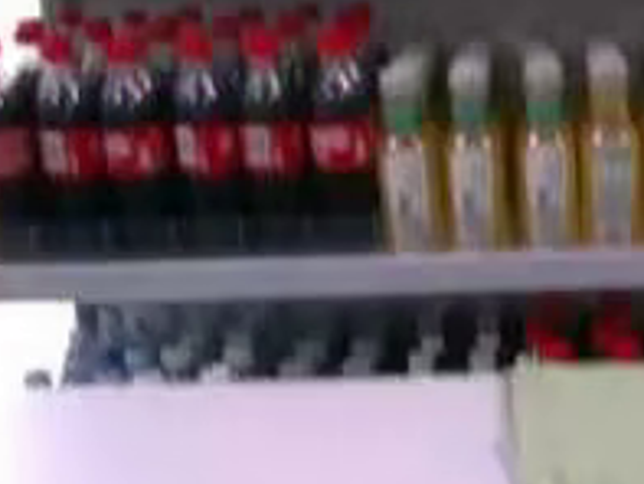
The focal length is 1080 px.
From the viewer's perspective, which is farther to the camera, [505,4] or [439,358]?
[505,4]

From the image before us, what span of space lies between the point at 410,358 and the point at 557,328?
176 mm

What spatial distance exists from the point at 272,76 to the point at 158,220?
19.8 centimetres

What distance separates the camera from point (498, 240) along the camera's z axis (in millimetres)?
1135

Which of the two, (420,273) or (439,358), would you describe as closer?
(420,273)

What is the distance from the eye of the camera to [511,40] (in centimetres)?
139.3

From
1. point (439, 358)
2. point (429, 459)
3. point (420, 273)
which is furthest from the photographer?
point (439, 358)

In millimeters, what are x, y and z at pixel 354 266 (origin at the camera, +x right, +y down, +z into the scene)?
(39, 26, 1144)

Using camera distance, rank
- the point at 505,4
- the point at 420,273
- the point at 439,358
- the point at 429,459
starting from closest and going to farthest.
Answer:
the point at 429,459 → the point at 420,273 → the point at 439,358 → the point at 505,4

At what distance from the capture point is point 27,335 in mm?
1911

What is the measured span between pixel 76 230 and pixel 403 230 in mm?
350

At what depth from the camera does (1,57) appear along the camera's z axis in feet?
4.146

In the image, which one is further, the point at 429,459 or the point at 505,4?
the point at 505,4

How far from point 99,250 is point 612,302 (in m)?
0.591

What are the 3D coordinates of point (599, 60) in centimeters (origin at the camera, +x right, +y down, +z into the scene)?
(29.5, -19.4, 111.6)

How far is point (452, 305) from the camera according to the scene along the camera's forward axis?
4.609 feet

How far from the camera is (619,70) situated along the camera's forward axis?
3.583ft

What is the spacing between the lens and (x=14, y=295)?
4.050 feet

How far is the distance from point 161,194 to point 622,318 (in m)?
0.539

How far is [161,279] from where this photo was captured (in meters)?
1.193

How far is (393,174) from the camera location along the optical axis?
1147 mm

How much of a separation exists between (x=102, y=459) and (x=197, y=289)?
2.011 ft

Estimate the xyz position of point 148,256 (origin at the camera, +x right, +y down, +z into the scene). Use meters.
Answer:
(-0.174, 0.017, 1.213)
